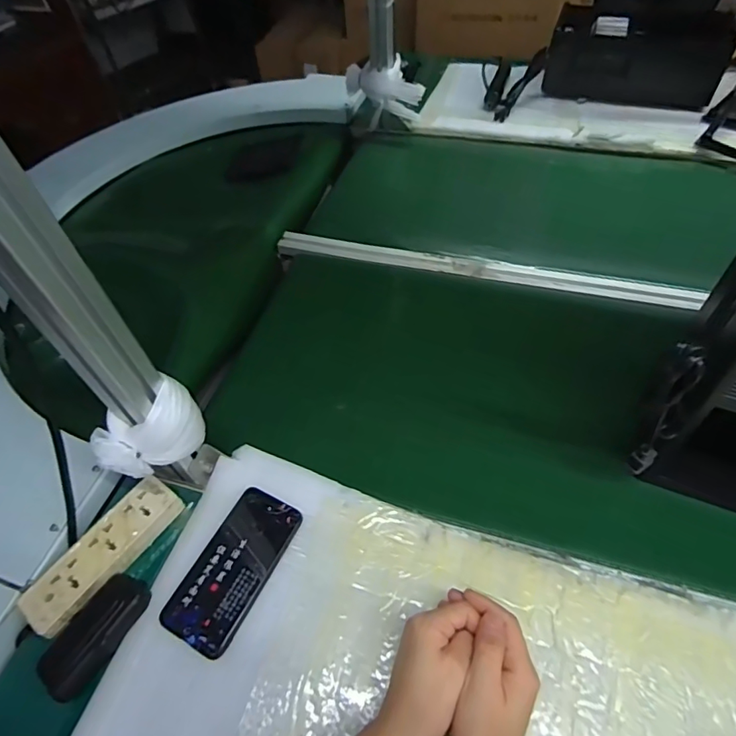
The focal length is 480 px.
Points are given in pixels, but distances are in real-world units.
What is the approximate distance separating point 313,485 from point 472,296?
41.8 cm

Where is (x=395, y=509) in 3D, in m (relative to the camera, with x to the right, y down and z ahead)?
(0.030, 0.154, 0.536)

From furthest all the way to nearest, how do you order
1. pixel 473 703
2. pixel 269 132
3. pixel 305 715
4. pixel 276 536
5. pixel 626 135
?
pixel 269 132
pixel 626 135
pixel 276 536
pixel 305 715
pixel 473 703

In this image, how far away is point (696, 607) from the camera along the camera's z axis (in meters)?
0.471

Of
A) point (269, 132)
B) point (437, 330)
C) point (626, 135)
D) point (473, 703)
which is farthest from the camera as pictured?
point (269, 132)

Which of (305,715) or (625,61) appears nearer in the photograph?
(305,715)

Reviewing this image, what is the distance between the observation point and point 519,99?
1.094m

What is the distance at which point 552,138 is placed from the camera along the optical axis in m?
1.016

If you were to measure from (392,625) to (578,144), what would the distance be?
0.979 metres

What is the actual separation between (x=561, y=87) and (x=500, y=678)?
3.923ft

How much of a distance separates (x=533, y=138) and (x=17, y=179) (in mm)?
991

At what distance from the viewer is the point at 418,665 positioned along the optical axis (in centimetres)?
39.2

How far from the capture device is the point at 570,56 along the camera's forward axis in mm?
1079

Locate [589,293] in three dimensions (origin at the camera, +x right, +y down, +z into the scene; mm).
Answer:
(335, -113, 733)

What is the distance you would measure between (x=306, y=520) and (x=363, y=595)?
0.322 ft

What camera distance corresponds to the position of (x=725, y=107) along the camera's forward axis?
3.334 ft

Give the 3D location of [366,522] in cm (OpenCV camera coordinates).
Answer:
(-0.2, 16.8, 53.3)

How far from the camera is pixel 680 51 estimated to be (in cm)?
101.5

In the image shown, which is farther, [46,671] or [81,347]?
[46,671]

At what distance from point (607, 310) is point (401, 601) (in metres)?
0.503

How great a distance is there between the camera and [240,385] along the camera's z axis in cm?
63.7

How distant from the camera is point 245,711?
44.3 centimetres
